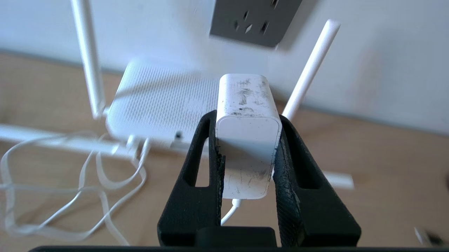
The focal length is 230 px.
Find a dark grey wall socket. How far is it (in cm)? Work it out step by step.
Pixel: (254, 21)
Opposite edges: (211, 24), (290, 24)
Size in the image = 290 - 211 = 79 px
Real size ≈ 9.2 cm
Depth = focal length × real size / size in the image = 230 × 9.2 / 79 = 26.8 cm
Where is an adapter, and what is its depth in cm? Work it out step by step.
Pixel: (246, 140)
Opposite edges: (216, 136), (280, 136)
Size in the image = 280 - 216 = 64 px
Real size ≈ 2.9 cm
Depth = focal length × real size / size in the image = 230 × 2.9 / 64 = 10.4 cm
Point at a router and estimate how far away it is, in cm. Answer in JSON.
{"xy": [161, 105], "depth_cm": 30.2}
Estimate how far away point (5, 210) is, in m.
0.24
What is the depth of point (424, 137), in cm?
44.3
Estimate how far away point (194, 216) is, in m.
0.07
